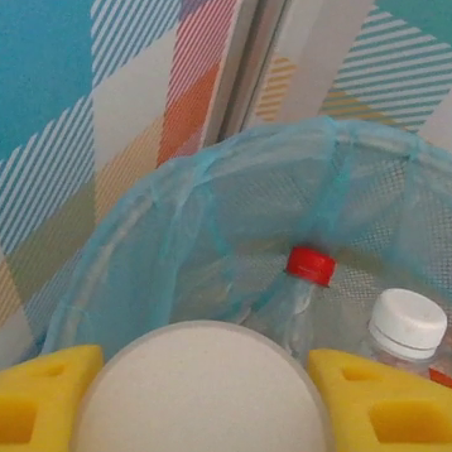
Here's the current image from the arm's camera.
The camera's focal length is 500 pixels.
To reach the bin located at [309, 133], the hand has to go right.
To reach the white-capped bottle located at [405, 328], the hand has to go right.
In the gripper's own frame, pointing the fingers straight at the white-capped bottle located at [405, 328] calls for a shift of 0.09 m to the right and 0.08 m down.
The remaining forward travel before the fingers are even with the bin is 0.17 m.
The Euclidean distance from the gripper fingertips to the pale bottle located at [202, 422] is 0.02 m.
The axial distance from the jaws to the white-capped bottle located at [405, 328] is 0.10 m.
